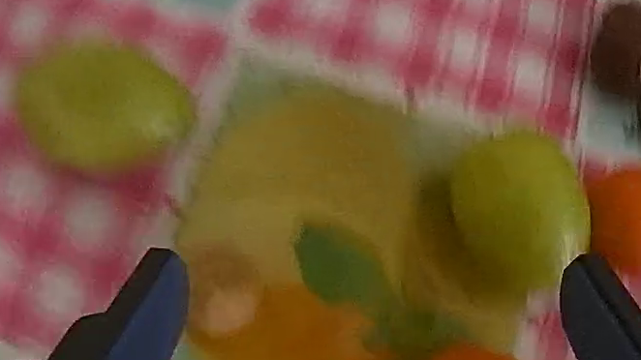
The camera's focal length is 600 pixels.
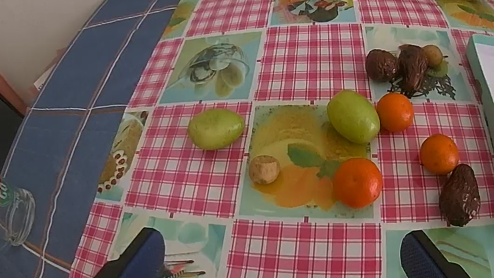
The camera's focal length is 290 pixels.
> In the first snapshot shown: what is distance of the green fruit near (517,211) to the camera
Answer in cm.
The green fruit near (517,211) sits about 15.8 cm away.
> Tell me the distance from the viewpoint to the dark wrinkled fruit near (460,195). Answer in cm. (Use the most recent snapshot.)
The camera is 19.0 cm from the dark wrinkled fruit near (460,195).
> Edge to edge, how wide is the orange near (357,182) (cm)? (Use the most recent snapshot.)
Looks like 4.0 cm.
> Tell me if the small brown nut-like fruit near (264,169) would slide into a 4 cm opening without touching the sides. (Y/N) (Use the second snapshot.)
Y
